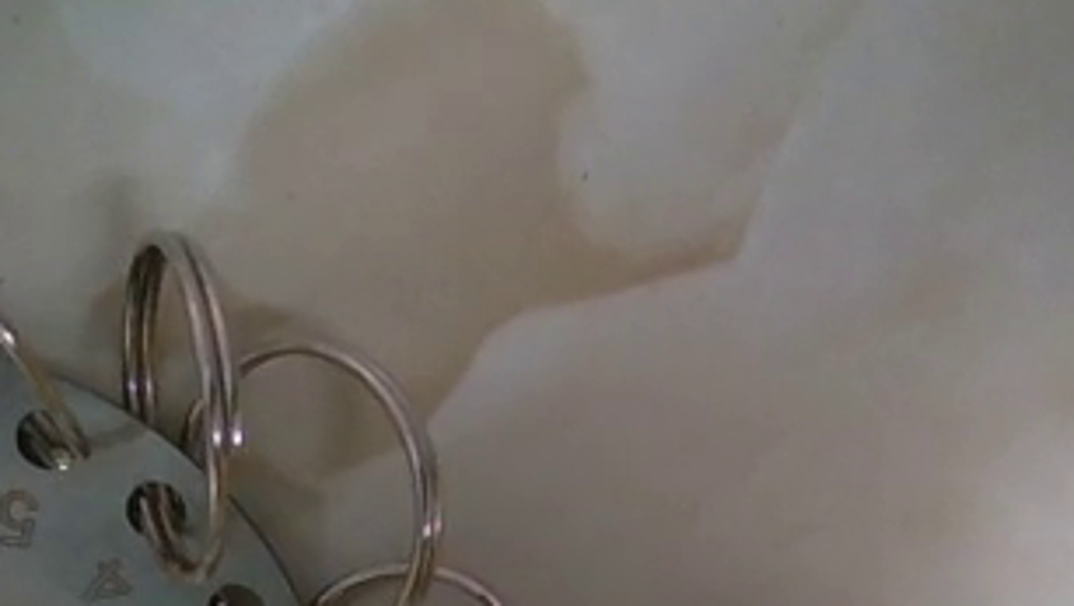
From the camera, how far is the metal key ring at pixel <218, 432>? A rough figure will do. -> 10 cm
